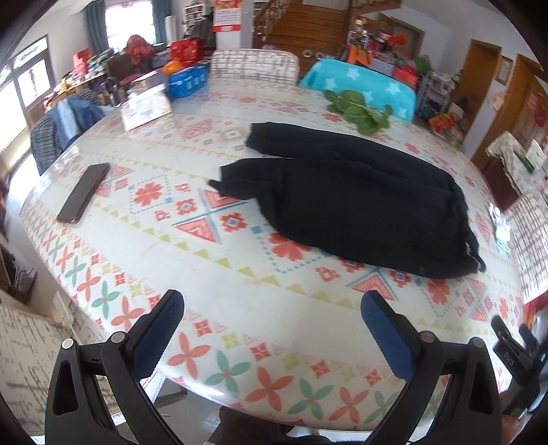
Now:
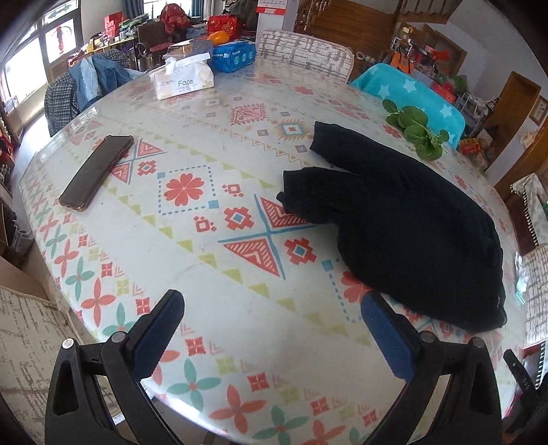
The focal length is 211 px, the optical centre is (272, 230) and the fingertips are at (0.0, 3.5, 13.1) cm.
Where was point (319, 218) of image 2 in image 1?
[248, 195]
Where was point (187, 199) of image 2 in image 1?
[150, 200]
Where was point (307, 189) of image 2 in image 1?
[238, 176]
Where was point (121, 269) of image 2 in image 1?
[105, 257]
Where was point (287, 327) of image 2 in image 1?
[224, 280]
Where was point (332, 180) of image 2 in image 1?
[260, 165]
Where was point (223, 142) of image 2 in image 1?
[176, 155]
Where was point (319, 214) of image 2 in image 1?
[247, 193]
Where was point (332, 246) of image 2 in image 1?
[260, 215]
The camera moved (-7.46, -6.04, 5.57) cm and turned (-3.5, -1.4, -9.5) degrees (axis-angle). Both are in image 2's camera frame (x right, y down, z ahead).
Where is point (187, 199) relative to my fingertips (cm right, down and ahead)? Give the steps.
In image 1: (150, 200)
Lens distortion: too large to triangulate
Depth by eye ≈ 24.8 cm
Right of the camera ≈ -10.8 cm
Down from the camera ≈ -3.9 cm
Offset = (right, down, depth) - fingertips = (-10.8, -3.9, 24.8) - (0.0, 3.5, 13.1) = (-10.8, -7.4, 11.7) cm
Between the fingers? no
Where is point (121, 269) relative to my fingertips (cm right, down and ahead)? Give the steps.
In image 1: (105, 257)
Lens distortion: too large to triangulate
Depth by eye ≈ 19.0 cm
Right of the camera ≈ -17.0 cm
Down from the camera ≈ 4.5 cm
Offset = (right, down, depth) - fingertips = (-17.0, 4.5, 19.0) - (0.0, 3.5, 13.1) = (-17.0, 1.0, 5.9) cm
Between the fingers? no
